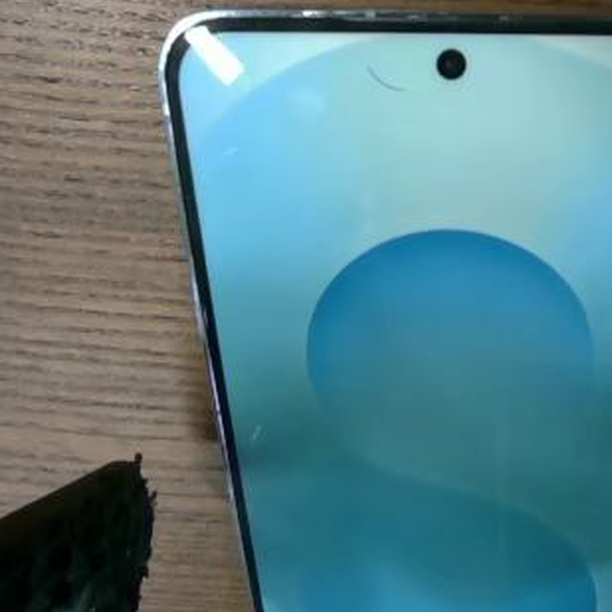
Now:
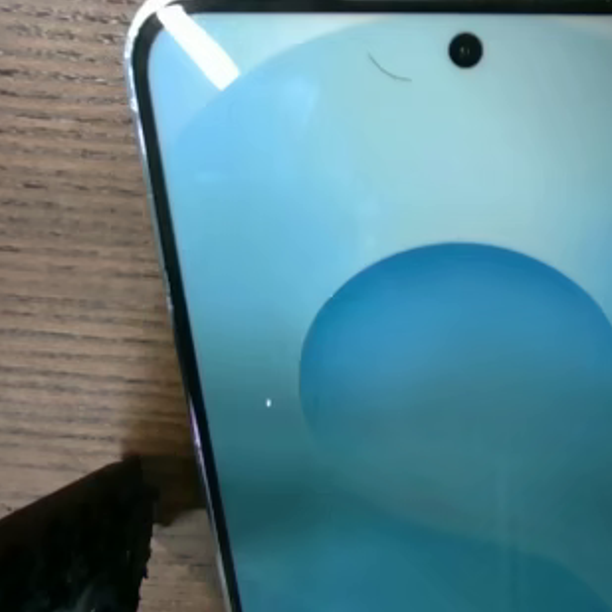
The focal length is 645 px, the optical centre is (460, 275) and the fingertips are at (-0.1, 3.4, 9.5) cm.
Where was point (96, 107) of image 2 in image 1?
[130, 111]
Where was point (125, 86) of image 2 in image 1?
[157, 93]
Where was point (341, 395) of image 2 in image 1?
[344, 363]
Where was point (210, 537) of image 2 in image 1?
[227, 495]
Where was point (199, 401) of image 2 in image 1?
[218, 369]
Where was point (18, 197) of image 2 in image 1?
[60, 189]
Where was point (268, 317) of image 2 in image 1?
[280, 295]
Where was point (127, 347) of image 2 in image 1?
[154, 323]
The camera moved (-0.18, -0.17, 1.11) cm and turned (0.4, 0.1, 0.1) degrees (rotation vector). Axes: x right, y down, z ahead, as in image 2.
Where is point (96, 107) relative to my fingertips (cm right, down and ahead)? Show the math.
Match in image 1: (130, 111)
Lens distortion: small
Without the rotation = (130, 111) rotated by (-0.4, -0.1, -0.1) degrees = (129, 116)
Parallax in x = 129 − 96 = 33 px
Pixels from centre = 129 − 460 = -331 px
Depth = (focal length × move right − pixels from centre × move ahead) ÷ parallax = (645 × (-0.18) − (-331) × 1.11) ÷ 33 = (-116.1 − (-367.41)) ÷ 33 = 251.31 ÷ 33 = 7.6 cm
Right of the camera = (x − centre x) × depth ÷ focal length = (96 − 460) × 7.6 ÷ 645 = -4.3 cm
Down from the camera = (y − centre y) × depth ÷ focal length = (107 − 275) × 7.6 ÷ 645 = -2.0 cm
From the fingertips = (right, down, depth) − fingertips = (-4.3, -2.0, 7.6) − (-0.1, 3.4, 9.5) = (-4.2, -5.4, -1.9) cm
Between the fingers? no
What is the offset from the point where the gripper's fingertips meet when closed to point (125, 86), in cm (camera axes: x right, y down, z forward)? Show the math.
Match in image 1: (157, 93)
Lens distortion: small
Without the rotation = (157, 93) rotated by (-0.4, -0.1, -0.1) degrees = (156, 98)
Parallax in x = 156 − 125 = 31 px
Pixels from centre = 156 − 460 = -304 px
Depth = (focal length × move right − pixels from centre × move ahead) ÷ parallax = (645 × (-0.18) − (-304) × 1.11) ÷ 31 = (-116.1 − (-337.44)) ÷ 31 = 221.34 ÷ 31 = 7.1 cm
Right of the camera = (x − centre x) × depth ÷ focal length = (125 − 460) × 7.1 ÷ 645 = -3.7 cm
Down from the camera = (y − centre y) × depth ÷ focal length = (86 − 275) × 7.1 ÷ 645 = -2.1 cm
From the fingertips = (right, down, depth) − fingertips = (-3.7, -2.1, 7.1) − (-0.1, 3.4, 9.5) = (-3.6, -5.5, -2.4) cm
Between the fingers? no
